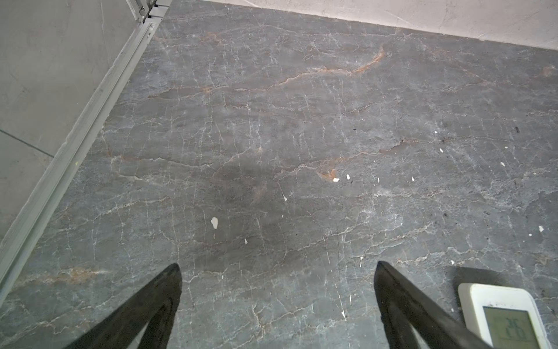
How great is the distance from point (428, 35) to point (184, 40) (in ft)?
1.27

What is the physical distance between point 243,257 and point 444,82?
344 millimetres

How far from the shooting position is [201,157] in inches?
8.29

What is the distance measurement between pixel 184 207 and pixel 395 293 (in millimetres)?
177

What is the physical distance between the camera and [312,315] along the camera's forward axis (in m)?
0.16

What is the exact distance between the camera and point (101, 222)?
179 millimetres

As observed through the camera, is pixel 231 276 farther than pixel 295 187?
No

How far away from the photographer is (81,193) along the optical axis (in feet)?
0.62

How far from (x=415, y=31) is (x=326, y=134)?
0.850 ft

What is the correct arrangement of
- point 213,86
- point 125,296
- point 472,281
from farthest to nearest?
point 213,86, point 472,281, point 125,296

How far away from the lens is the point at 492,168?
0.744 ft

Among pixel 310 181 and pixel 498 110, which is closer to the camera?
pixel 310 181

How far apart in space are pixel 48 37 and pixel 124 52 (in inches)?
3.39

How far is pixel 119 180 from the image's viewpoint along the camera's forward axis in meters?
0.20

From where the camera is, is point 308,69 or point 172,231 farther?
point 308,69

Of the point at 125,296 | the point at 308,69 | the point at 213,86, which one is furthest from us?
the point at 308,69

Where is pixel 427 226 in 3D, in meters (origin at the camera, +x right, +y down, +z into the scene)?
(0.149, 0.057, 0.195)

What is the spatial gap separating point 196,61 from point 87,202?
198mm

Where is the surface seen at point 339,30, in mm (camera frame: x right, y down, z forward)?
(97, -202, 312)

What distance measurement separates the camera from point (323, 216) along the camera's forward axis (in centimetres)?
19.3

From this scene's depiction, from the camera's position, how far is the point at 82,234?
17.4 centimetres

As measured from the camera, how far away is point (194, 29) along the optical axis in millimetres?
293

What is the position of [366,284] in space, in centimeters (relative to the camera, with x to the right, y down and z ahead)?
(7.8, 9.8, 17.2)
